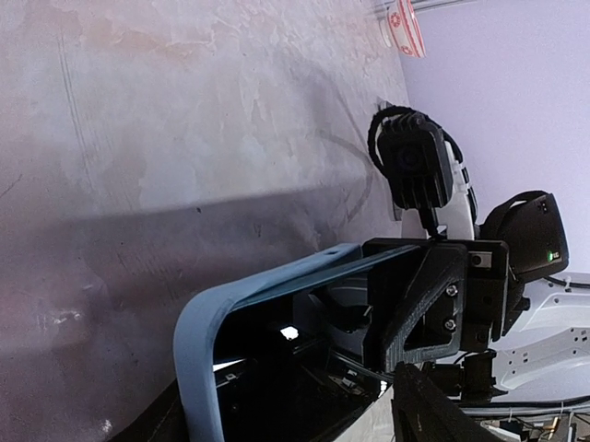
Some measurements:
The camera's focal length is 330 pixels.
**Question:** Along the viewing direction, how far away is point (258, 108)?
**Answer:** 0.154 m

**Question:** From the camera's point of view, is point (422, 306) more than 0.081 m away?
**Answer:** yes

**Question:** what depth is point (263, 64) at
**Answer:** 0.160 m

